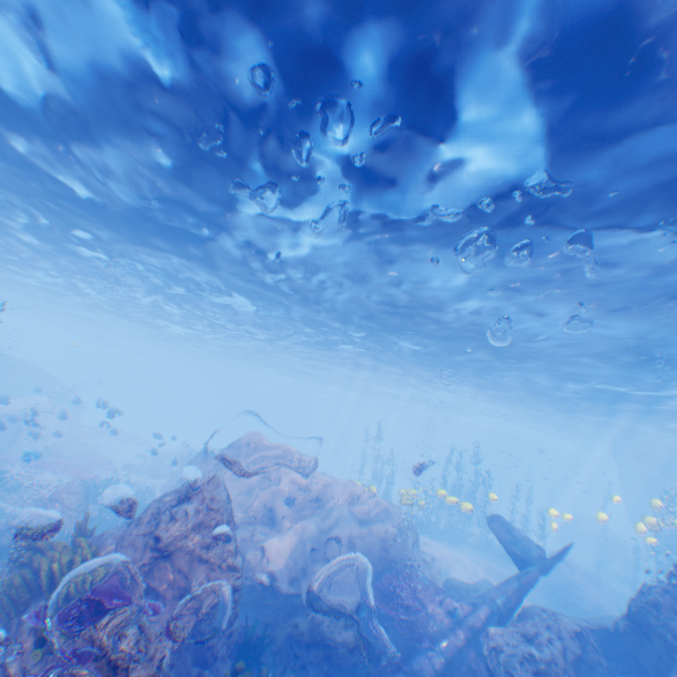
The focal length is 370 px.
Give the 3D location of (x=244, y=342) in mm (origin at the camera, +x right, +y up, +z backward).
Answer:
(-9200, -403, -36629)

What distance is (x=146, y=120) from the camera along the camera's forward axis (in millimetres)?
9385

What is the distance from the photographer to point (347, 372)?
4026 cm

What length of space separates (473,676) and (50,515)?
1705cm

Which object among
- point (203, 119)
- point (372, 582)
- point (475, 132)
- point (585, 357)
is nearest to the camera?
point (475, 132)

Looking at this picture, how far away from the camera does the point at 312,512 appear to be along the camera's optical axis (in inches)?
617

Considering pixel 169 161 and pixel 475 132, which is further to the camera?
pixel 169 161

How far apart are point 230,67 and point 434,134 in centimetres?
426

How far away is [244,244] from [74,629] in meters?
12.4

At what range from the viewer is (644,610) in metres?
10.1

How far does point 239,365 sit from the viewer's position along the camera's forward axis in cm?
5711

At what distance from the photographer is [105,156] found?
37.1 ft

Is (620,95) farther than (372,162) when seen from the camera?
No

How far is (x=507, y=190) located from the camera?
867 cm

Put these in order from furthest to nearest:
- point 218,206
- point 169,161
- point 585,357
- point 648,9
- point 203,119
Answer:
1. point 585,357
2. point 218,206
3. point 169,161
4. point 203,119
5. point 648,9

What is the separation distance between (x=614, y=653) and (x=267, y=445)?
576 inches

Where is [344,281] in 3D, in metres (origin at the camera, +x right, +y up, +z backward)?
(0.30, 2.50, -16.19)

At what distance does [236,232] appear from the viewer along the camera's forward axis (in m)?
14.1

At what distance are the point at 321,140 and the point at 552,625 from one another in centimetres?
1455

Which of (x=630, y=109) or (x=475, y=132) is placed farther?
(x=475, y=132)

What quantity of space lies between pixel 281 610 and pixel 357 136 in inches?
536

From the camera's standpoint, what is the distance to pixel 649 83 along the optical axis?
576cm

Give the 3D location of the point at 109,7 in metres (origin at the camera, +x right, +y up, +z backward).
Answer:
(-4.07, 5.89, -6.78)
